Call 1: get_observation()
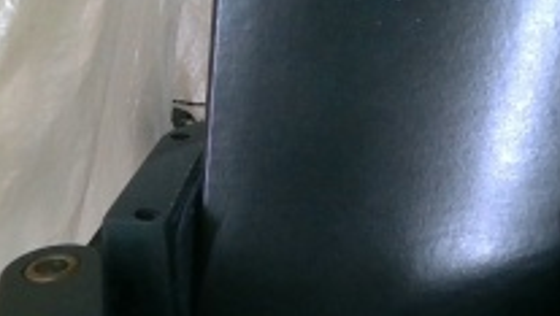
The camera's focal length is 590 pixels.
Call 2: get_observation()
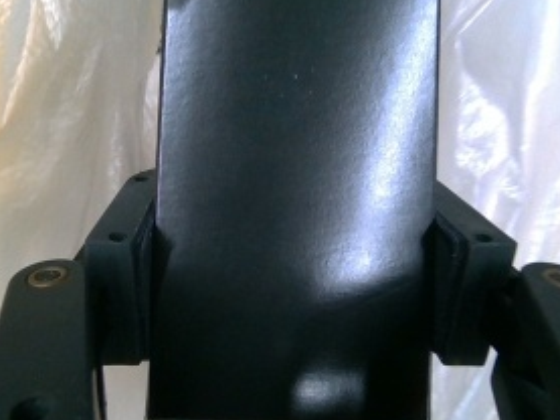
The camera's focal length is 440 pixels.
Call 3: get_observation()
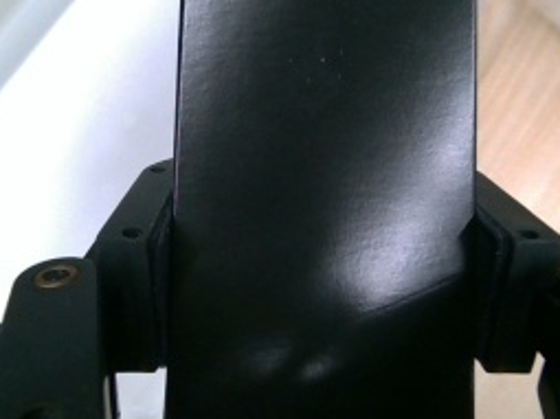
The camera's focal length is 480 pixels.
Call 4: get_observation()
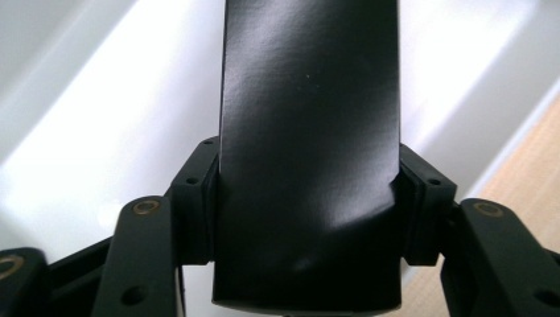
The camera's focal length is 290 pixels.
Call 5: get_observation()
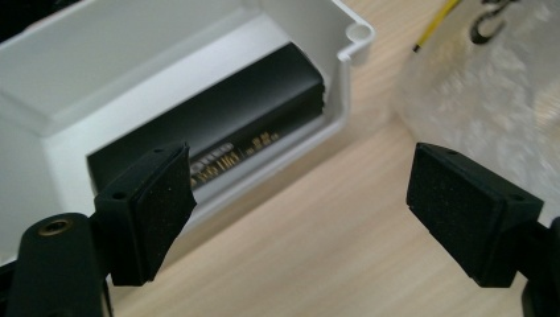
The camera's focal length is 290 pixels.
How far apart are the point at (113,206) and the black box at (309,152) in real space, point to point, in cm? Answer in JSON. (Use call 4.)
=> {"result_cm": 10.8}
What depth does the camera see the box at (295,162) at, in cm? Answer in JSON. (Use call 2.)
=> {"result_cm": 8.8}
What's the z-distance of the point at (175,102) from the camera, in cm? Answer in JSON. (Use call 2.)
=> {"result_cm": 8.8}
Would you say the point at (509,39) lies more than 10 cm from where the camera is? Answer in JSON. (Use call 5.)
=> {"result": true}
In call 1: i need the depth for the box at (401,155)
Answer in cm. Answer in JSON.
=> {"result_cm": 8.6}
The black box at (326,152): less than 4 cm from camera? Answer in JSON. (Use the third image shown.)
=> {"result": false}
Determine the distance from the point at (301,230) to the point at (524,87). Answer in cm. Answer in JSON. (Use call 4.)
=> {"result_cm": 12.7}
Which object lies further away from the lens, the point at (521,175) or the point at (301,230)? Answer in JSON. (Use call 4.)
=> {"result": "point at (521,175)"}
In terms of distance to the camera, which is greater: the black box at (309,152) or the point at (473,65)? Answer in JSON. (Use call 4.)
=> {"result": "point at (473,65)"}
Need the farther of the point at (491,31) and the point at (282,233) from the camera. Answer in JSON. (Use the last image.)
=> {"result": "point at (491,31)"}
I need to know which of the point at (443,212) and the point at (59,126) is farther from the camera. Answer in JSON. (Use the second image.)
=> {"result": "point at (59,126)"}
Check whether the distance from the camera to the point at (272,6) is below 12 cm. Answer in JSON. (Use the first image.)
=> {"result": true}
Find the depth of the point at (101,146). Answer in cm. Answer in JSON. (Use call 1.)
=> {"result_cm": 13.2}
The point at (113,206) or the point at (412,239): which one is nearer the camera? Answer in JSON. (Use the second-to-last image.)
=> {"result": "point at (412,239)"}
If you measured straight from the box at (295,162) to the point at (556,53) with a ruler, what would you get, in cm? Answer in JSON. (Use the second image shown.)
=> {"result_cm": 13.6}
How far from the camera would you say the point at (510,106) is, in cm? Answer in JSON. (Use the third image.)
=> {"result_cm": 23.1}
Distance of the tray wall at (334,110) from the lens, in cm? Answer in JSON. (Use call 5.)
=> {"result_cm": 23.5}
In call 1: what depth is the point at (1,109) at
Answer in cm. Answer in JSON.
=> {"result_cm": 13.3}
